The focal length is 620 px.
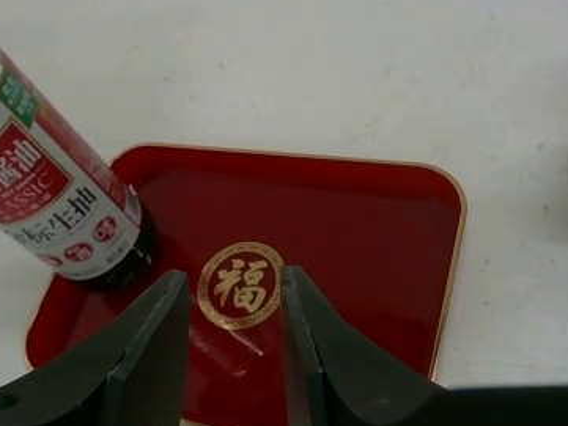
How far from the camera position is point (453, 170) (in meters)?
0.363

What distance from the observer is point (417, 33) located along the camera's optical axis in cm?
42.6

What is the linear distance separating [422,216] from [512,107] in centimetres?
9.0

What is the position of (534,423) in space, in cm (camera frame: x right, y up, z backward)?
(1.3, -1.1, -3.3)

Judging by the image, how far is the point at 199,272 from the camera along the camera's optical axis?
1.224 feet

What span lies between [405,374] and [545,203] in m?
0.281

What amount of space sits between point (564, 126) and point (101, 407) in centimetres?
34.4

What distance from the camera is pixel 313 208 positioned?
14.72 inches

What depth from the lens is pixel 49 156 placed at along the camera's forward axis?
0.951ft

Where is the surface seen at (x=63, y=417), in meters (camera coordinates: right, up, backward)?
(-0.023, -0.021, -0.063)

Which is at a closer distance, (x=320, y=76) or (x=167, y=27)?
(x=320, y=76)

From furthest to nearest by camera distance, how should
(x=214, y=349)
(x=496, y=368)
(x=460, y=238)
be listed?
(x=214, y=349), (x=460, y=238), (x=496, y=368)

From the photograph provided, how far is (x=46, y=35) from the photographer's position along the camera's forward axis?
56.1cm

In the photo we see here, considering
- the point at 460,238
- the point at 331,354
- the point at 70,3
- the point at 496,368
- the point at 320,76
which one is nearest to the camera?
the point at 331,354

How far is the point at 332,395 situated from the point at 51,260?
11.56 inches

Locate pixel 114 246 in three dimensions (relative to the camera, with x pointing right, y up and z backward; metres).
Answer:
(-0.096, -0.019, -0.347)

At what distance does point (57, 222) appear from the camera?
1.028ft

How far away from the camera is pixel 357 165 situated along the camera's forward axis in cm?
36.3

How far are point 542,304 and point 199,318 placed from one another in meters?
0.183

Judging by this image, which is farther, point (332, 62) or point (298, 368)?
point (332, 62)

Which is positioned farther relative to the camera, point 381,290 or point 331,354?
point 381,290

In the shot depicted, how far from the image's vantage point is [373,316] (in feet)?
1.077

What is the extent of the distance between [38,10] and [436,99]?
0.408 metres
